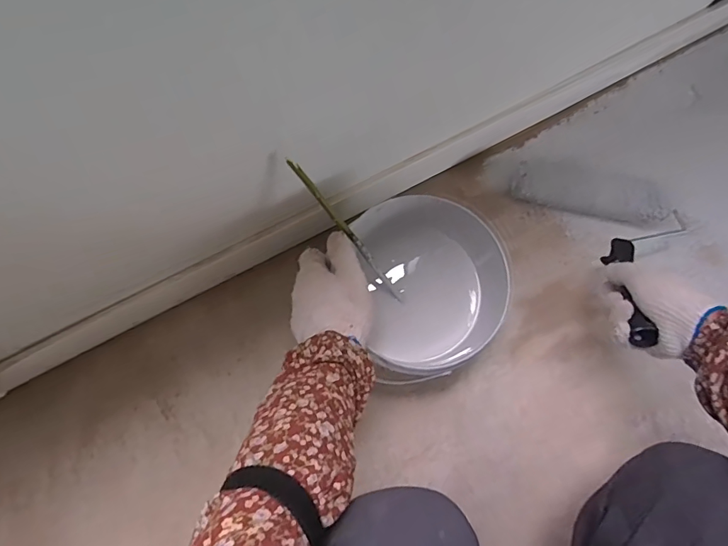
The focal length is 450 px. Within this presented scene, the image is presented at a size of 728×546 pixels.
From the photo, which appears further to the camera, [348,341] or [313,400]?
[348,341]

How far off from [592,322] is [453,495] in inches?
12.33

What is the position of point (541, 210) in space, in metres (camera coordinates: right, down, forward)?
(0.272, -0.096, 0.690)

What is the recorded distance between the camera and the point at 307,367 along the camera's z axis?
39.9cm

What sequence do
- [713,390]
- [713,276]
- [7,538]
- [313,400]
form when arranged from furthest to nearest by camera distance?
[713,276]
[7,538]
[713,390]
[313,400]

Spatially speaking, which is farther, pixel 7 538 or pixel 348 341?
pixel 7 538

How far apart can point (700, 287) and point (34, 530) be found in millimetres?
989

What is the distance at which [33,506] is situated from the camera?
606 millimetres

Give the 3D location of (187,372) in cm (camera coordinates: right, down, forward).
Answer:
(-25.2, 14.2, 64.5)

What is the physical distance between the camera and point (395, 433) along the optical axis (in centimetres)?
63.7

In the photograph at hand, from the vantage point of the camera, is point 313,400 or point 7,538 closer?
point 313,400

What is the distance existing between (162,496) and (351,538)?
40.5 centimetres

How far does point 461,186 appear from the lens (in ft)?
2.32

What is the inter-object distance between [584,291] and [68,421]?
2.491 feet

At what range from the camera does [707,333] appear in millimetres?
425

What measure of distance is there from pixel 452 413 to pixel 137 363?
1.494ft

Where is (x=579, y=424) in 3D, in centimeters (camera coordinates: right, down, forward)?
(30.3, 21.3, 63.6)

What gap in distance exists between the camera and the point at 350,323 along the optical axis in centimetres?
44.6

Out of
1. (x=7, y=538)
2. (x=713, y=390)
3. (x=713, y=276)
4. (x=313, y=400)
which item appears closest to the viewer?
(x=313, y=400)

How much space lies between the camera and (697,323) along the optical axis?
435 mm

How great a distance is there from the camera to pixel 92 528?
59.8cm

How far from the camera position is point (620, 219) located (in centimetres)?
66.0

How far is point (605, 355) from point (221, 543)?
582mm
